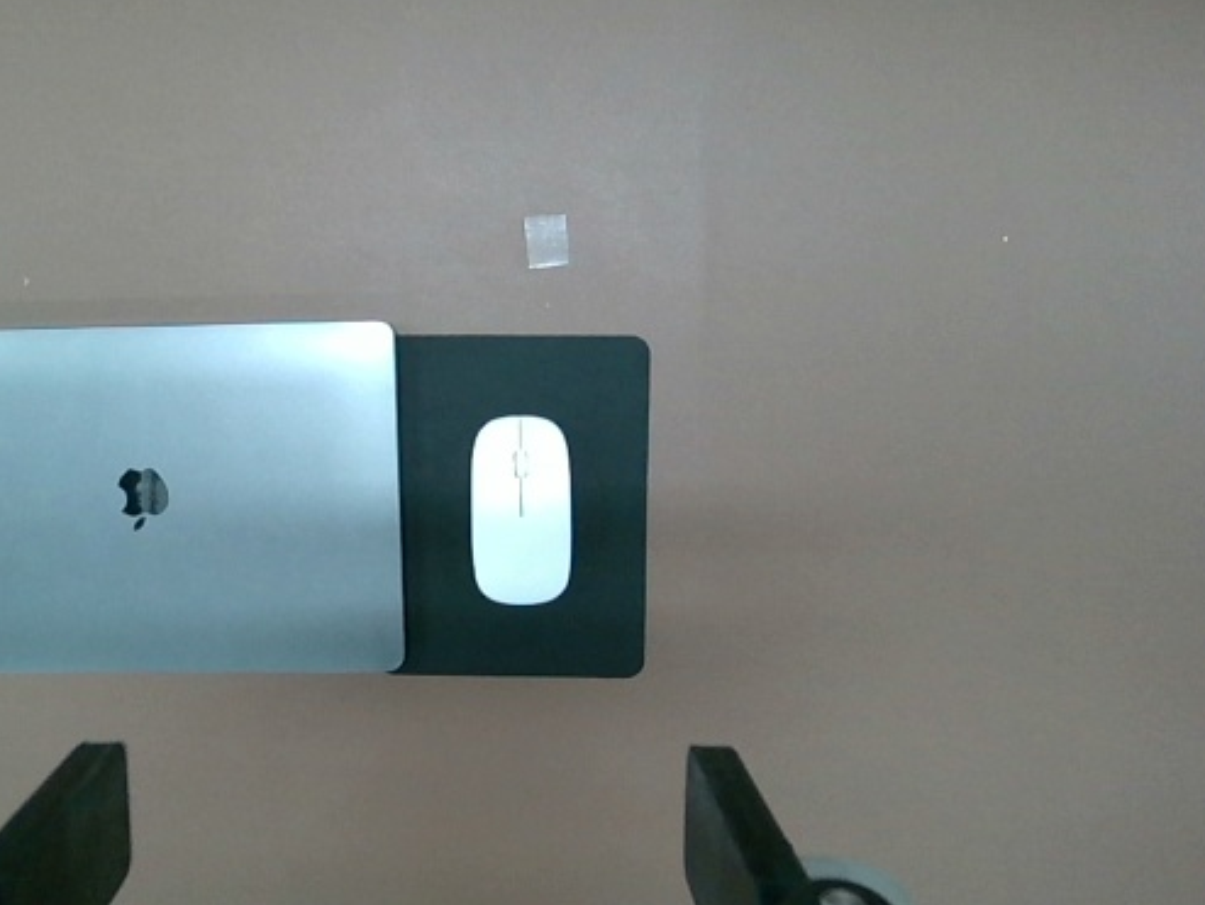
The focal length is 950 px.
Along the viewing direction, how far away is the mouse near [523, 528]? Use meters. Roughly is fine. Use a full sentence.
From the lens, the mouse near [523, 528] is about 0.57m away.
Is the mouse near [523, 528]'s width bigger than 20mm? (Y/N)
Y.
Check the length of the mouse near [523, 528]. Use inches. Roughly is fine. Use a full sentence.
The longest side of the mouse near [523, 528] is approximately 4in.
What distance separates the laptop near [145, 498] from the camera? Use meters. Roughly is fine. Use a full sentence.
In camera coordinates, the laptop near [145, 498] has a depth of 0.56m.
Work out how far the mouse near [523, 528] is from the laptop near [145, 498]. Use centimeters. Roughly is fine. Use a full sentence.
Measured in 3D, the distance from the mouse near [523, 528] to the laptop near [145, 498] is 23cm.
